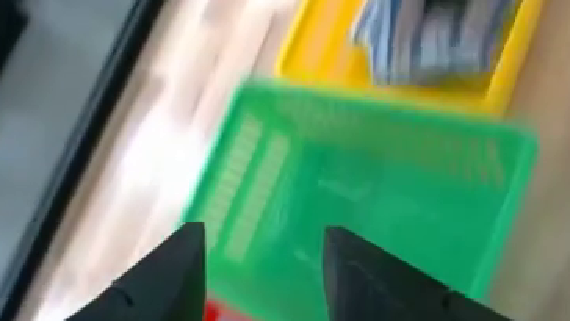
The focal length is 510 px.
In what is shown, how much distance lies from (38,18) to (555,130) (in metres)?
2.740

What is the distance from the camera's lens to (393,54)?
279mm

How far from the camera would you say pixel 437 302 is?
2.92 inches

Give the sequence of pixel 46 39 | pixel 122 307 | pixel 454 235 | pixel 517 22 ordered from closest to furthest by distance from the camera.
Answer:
pixel 122 307 < pixel 517 22 < pixel 454 235 < pixel 46 39

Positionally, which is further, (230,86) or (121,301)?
(230,86)

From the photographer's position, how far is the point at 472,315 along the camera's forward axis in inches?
2.80

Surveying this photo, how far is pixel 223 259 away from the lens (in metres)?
0.292

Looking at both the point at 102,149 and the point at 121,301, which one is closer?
the point at 121,301

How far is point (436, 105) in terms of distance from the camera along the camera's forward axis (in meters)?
0.220

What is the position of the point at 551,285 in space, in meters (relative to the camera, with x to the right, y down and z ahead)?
(0.112, 0.053, 0.232)

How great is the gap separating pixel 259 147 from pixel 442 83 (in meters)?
0.105

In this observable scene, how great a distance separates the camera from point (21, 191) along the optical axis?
2.046 metres

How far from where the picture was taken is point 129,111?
1.370 feet

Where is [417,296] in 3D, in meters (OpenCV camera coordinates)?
(0.019, 0.020, 0.076)

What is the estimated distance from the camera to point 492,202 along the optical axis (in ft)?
0.825

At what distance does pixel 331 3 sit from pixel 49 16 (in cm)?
254.7

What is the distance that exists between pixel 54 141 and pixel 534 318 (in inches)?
82.81

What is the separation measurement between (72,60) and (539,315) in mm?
2267

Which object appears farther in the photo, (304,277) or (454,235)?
(304,277)

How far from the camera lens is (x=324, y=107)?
10.33 inches

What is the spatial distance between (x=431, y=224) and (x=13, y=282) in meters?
0.334

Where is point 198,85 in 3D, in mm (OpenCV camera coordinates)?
(-68, -58, 385)

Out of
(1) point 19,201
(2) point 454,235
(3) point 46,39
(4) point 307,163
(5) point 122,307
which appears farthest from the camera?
(3) point 46,39
